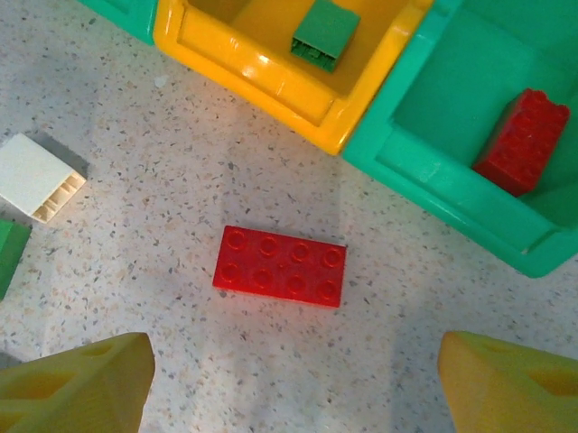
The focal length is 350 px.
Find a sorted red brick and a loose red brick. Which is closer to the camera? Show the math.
Sorted red brick: pixel (522, 140), depth: about 20.4 cm
Loose red brick: pixel (280, 266), depth: about 17.4 cm
Depths: 17.4 < 20.4
Answer: loose red brick
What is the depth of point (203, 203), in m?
0.201
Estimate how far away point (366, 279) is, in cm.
19.8
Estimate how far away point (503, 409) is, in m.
0.067
